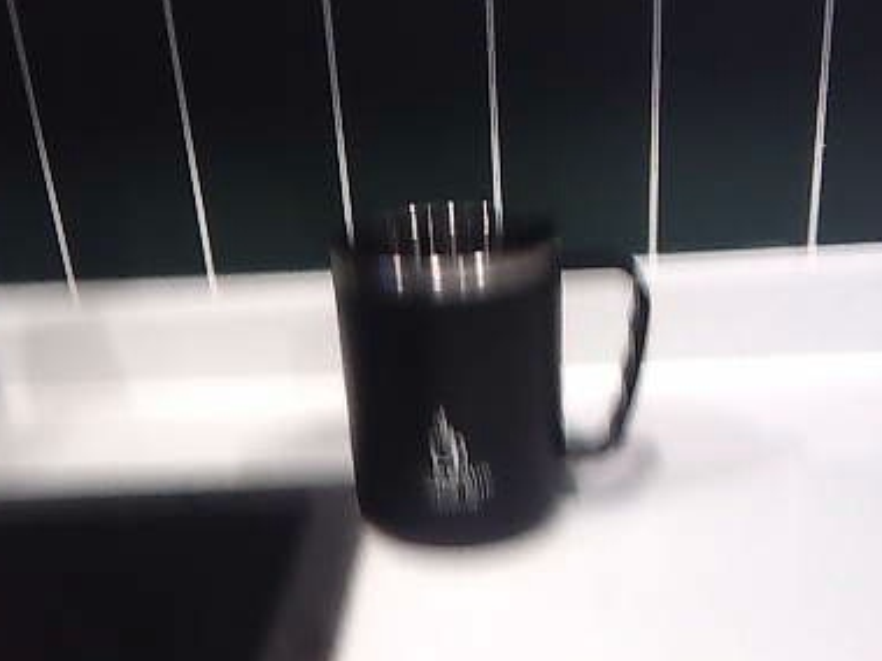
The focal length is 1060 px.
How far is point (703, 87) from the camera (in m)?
0.503
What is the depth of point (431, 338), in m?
0.369
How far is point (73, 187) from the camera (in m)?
0.551
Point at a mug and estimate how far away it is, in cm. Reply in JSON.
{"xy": [450, 296], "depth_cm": 36.4}
